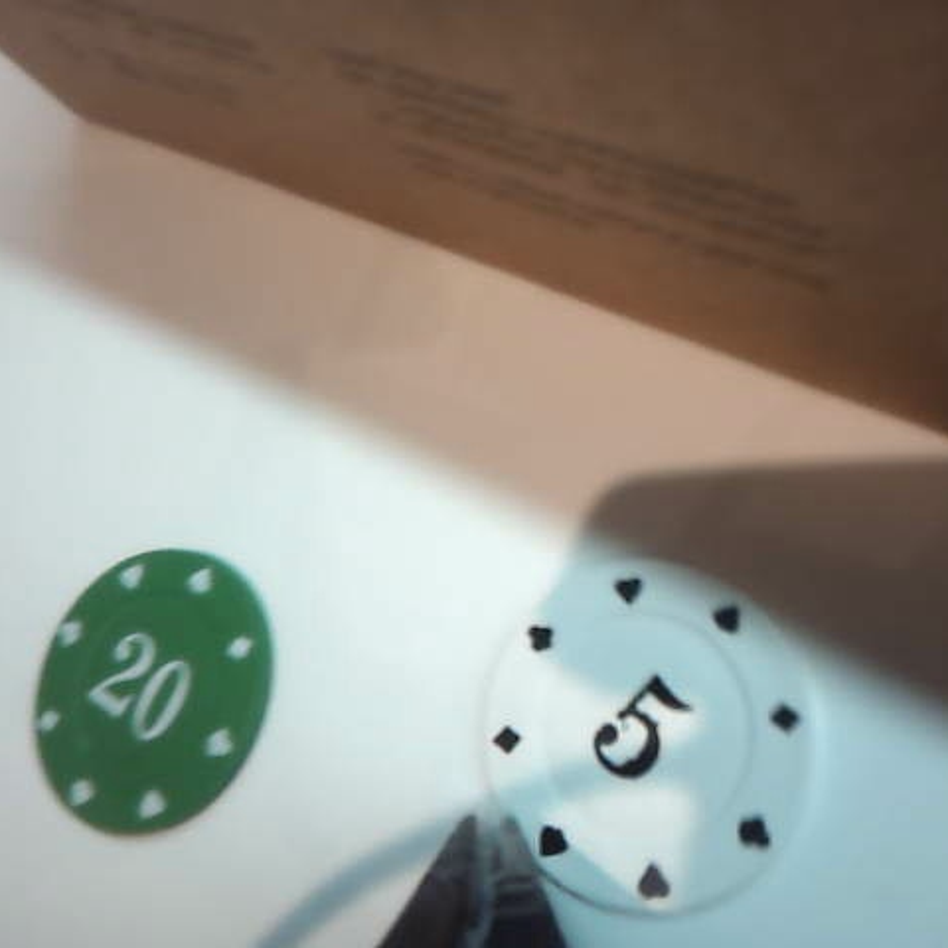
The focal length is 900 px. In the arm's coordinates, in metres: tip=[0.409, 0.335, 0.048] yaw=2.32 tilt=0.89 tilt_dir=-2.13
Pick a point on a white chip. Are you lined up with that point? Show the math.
White chip: pixel (646, 733)
Going straight down, the gripper lands at: (528, 814)
Error right in the picture ≈ 0.015 m
Error up in the picture ≈ 0.010 m
Picture right, in the arm's axes = (cos(yaw), sin(yaw)) = (cos(2.32), sin(2.32)) = (-0.681, 0.732)
Picture up, in the arm's axes = (-sin(yaw), cos(yaw)) = (-0.732, -0.681)
Move = error right × picture right + error up × picture up = 0.015 × (-0.681, 0.732) + 0.010 × (-0.732, -0.681) = (-0.018, 0.004) m
New position = tip + move = (0.409, 0.335) + (-0.018, 0.004) = (0.391, 0.339) m
Length of the move = √((-0.018)² + 0.004²) = 0.018 m
Lined up (within 0.02 m)? 0.018 < 0.02, so yes
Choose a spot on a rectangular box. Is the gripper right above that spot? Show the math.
Rectangular box: pixel (723, 180)
Going straight down, the gripper lands at: (528, 814)
Error right in the picture ≈ 0.031 m
Error up in the picture ≈ 0.053 m
Picture right, in the arm's axes = (cos(yaw), sin(yaw)) = (cos(2.32), sin(2.32)) = (-0.681, 0.732)
Picture up, in the arm's axes = (-sin(yaw), cos(yaw)) = (-0.732, -0.681)
Move = error right × picture right + error up × picture up = 0.031 × (-0.681, 0.732) + 0.053 × (-0.732, -0.681) = (-0.060, -0.013) m
New position = tip + move = (0.409, 0.335) + (-0.060, -0.013) = (0.349, 0.322) m
Length of the move = √((-0.060)² + (-0.013)²) = 0.061 m
Lined up (within 0.02 m)? 0.061 ≥ 0.02, so no
